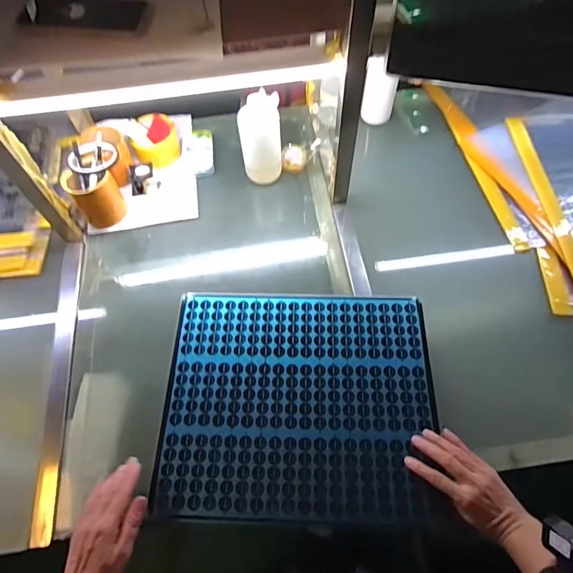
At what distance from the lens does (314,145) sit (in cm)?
77.2

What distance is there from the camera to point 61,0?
0.530 meters

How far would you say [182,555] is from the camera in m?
1.082

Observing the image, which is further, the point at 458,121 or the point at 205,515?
the point at 458,121

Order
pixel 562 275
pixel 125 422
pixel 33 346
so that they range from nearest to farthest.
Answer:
pixel 125 422 < pixel 562 275 < pixel 33 346

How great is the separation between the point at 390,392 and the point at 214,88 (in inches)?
20.40

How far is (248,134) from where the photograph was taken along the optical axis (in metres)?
0.735

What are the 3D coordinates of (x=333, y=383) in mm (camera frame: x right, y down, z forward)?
(73, 150, 638)

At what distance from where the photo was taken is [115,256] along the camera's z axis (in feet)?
2.550

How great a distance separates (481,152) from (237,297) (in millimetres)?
591

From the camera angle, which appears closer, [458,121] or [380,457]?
[380,457]

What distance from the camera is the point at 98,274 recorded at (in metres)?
0.765

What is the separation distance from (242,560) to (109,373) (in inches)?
16.07

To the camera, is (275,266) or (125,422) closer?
(125,422)

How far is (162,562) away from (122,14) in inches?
46.68

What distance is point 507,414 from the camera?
2.359ft

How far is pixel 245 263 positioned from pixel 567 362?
575 millimetres

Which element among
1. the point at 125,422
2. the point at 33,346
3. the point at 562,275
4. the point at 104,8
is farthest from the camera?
the point at 33,346

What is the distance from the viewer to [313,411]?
62.1 centimetres

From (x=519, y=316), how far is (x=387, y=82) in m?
0.521

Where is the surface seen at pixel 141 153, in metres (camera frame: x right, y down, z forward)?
(-0.294, -0.270, 0.836)

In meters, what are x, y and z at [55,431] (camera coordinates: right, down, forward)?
(-0.351, 0.220, 0.625)

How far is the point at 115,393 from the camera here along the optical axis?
650 millimetres
